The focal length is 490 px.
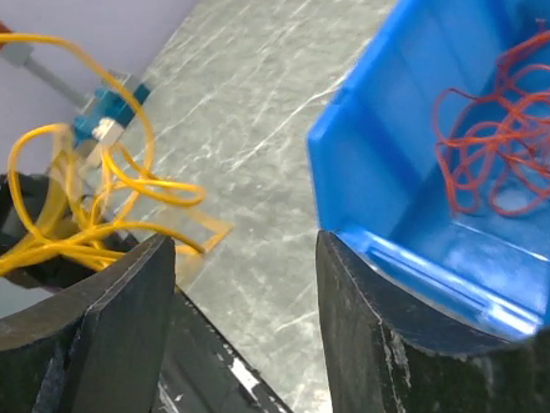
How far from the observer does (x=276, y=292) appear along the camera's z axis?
0.39 meters

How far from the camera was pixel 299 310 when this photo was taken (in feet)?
1.20

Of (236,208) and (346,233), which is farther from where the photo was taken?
(236,208)

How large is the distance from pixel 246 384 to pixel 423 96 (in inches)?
9.36

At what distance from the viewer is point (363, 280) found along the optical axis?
0.10 metres

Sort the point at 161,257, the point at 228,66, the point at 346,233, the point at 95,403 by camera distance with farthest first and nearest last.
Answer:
1. the point at 228,66
2. the point at 346,233
3. the point at 161,257
4. the point at 95,403

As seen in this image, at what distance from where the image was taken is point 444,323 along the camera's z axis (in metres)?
0.08

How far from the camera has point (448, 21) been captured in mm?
313

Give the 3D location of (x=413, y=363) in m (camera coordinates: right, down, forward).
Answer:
(0.015, 0.017, 0.056)

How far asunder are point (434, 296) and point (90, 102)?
54.4 centimetres

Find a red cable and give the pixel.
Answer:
(528, 129)

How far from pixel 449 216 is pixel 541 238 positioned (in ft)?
0.19

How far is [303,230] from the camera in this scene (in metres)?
0.40

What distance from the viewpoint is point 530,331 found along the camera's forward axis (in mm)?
224

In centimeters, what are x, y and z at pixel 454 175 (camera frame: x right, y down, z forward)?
(12.4, -2.2, 34.2)

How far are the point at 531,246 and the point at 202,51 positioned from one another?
47.9cm

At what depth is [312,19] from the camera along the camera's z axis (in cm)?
52.8

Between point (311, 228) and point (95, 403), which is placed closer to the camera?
point (95, 403)
